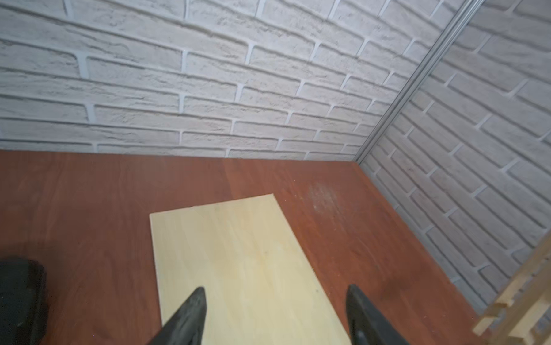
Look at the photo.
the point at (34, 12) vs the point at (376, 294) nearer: the point at (34, 12)
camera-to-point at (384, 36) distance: 57.6 centimetres
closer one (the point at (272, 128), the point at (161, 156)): the point at (161, 156)
